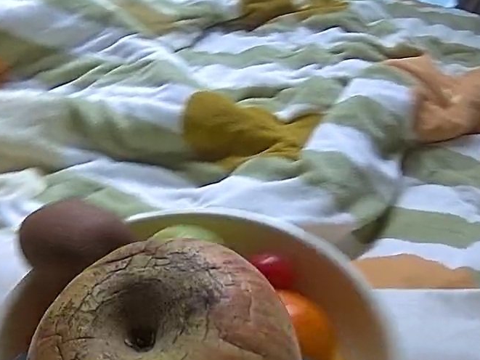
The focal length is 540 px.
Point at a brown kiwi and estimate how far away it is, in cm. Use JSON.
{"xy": [62, 237], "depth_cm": 24.1}
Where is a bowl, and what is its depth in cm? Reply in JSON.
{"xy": [328, 279], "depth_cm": 26.3}
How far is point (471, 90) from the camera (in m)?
0.686
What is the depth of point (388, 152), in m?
0.617
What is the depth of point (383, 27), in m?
0.845
